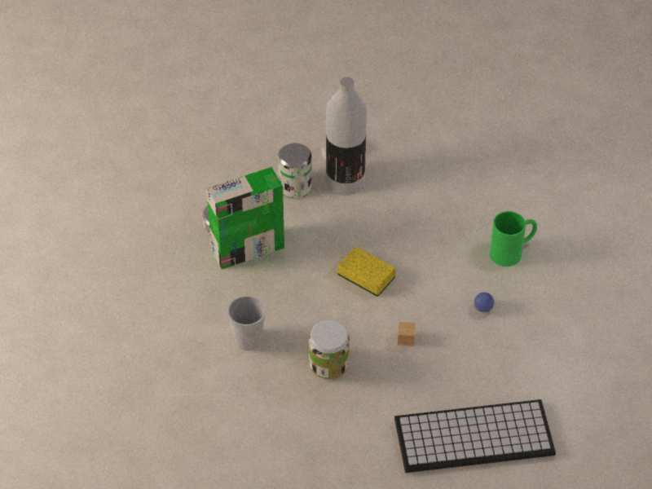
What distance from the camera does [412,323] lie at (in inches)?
137.00

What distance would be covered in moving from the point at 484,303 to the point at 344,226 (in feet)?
1.259

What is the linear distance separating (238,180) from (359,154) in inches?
12.12

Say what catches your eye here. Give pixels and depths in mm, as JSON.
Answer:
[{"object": "sponge", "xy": [367, 271], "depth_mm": 3572}, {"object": "can", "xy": [295, 170], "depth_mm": 3677}]

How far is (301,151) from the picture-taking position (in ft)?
12.123

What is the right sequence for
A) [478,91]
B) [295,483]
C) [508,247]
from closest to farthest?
1. [295,483]
2. [508,247]
3. [478,91]

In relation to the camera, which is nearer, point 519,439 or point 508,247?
point 519,439

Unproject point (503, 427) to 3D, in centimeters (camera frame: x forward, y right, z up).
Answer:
(333.2, 35.3, -36.4)

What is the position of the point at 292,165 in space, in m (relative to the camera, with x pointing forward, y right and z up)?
(3.668, -0.072, 0.174)

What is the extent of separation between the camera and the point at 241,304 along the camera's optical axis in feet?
11.325

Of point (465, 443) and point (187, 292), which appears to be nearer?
point (465, 443)

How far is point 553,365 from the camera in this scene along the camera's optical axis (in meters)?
3.452

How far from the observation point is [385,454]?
10.859 ft

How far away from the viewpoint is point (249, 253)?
3.616 meters

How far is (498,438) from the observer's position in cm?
331.8

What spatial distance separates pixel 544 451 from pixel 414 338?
0.366 meters

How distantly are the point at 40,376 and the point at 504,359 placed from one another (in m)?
0.957

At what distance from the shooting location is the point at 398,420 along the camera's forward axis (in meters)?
3.346
